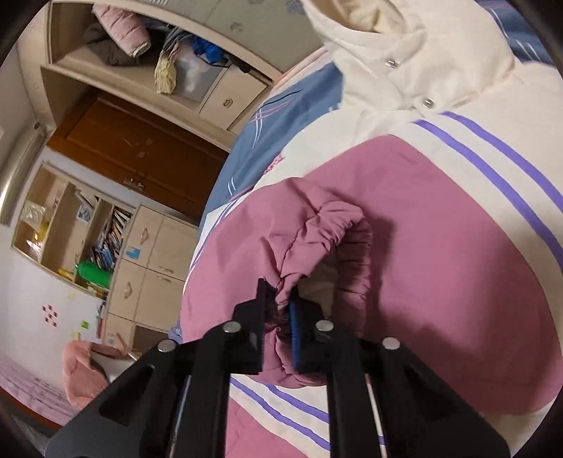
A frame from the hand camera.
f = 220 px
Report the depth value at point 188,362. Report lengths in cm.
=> ~6.0 cm
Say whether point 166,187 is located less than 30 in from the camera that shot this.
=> Nope
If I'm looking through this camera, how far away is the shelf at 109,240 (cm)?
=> ~155.4 cm
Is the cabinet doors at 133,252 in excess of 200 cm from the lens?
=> Nope
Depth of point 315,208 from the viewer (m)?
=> ~0.129 m
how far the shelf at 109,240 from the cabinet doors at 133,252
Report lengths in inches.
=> ~19.9 in
